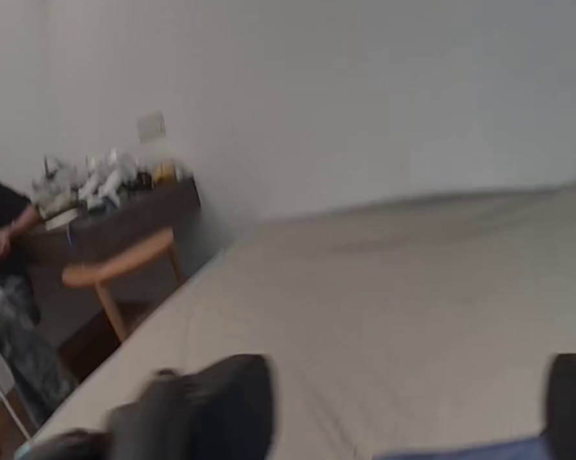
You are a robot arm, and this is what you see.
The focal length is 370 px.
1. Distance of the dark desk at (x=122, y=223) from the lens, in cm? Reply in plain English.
From the viewpoint of this photo, the dark desk at (x=122, y=223) is 128.3 cm away.
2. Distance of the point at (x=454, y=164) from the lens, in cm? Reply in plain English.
From the viewpoint of this photo, the point at (x=454, y=164) is 118.2 cm away.
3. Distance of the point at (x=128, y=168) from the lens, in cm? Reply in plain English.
From the viewpoint of this photo, the point at (x=128, y=168) is 139.3 cm away.
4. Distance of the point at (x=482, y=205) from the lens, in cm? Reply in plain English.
From the viewpoint of this photo, the point at (x=482, y=205) is 110.0 cm away.
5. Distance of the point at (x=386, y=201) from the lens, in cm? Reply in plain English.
From the viewpoint of this photo, the point at (x=386, y=201) is 133.1 cm away.
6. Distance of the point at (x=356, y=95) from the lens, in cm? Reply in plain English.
From the viewpoint of this photo, the point at (x=356, y=95) is 122.9 cm away.
